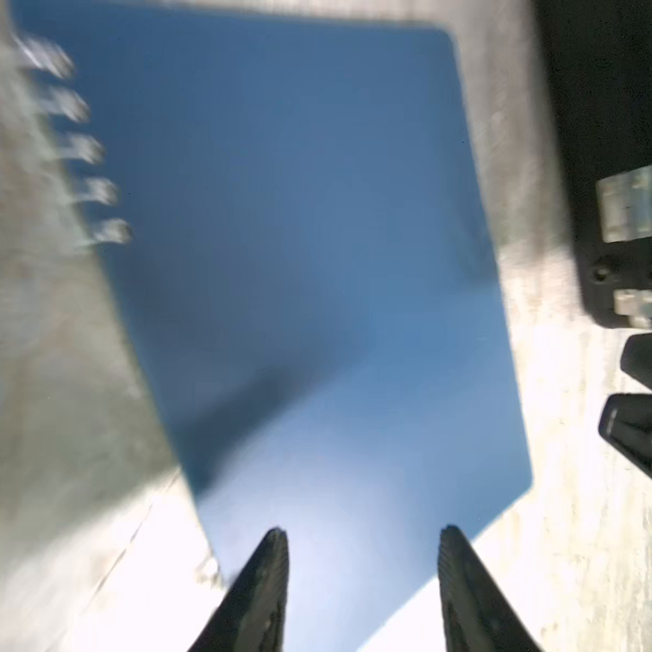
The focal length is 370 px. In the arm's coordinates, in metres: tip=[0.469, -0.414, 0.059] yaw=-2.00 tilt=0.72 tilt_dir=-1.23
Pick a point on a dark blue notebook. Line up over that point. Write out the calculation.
Dark blue notebook: at (302, 275)
Spot straight below the gripper: (297, 479)
Error right in the picture ≈ 0.001 m
Error up in the picture ≈ 0.070 m
Picture right, in the arm's axes = (cos(yaw), sin(yaw)) = (cos(-2.00), sin(-2.00)) = (-0.416, -0.909)
Picture up, in the arm's axes = (-sin(yaw), cos(yaw)) = (0.909, -0.416)
Move = error right × picture right + error up × picture up = 0.001 × (-0.416, -0.909) + 0.070 × (0.909, -0.416) = (0.063, -0.030) m
Goal = tip + move = (0.469, -0.414) + (0.063, -0.030) = (0.532, -0.444) m
Length of the move = √(0.063² + (-0.030)²) = 0.070 m
Already lined up (within 0.02 m)? 0.070 ≥ 0.02, so no
